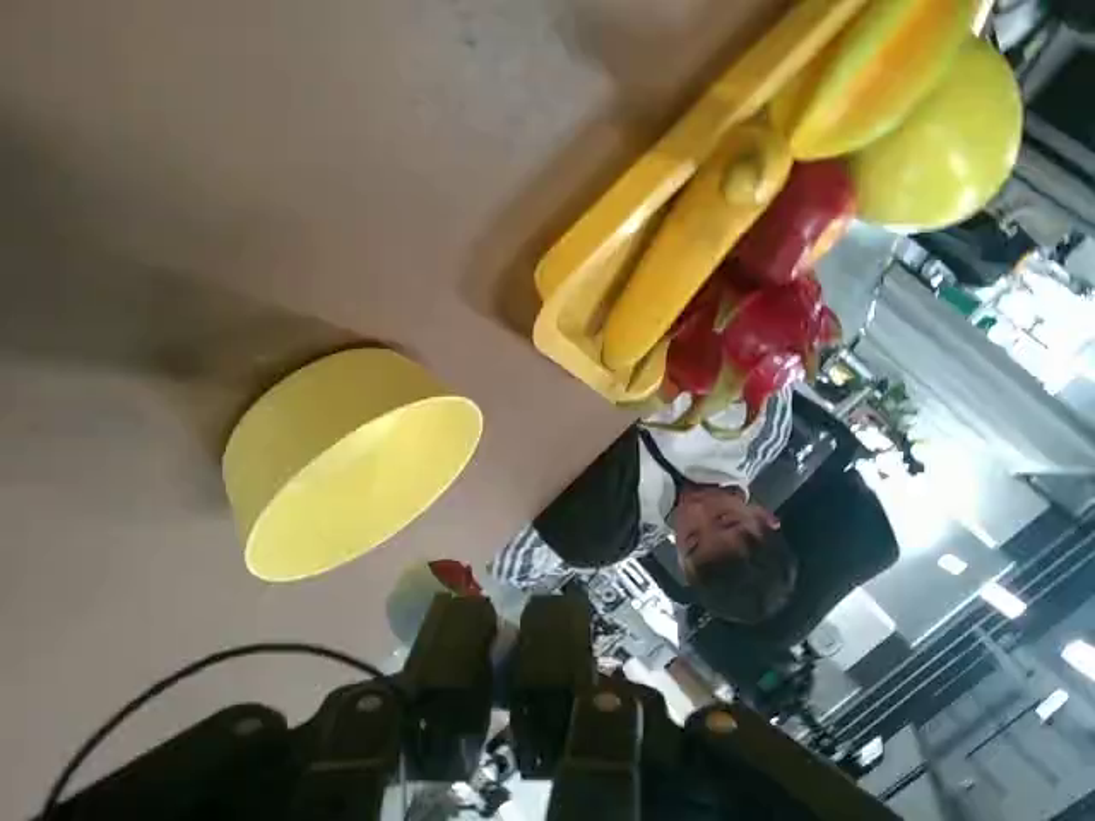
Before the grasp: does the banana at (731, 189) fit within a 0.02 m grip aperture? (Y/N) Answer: N
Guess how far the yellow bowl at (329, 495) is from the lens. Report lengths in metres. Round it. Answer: Around 0.33 m.
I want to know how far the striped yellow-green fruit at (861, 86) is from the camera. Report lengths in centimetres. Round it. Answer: The striped yellow-green fruit at (861, 86) sits about 31 cm away.
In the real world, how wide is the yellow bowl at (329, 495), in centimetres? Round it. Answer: roughly 9 cm
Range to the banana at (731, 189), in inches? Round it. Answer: That's 11 in.
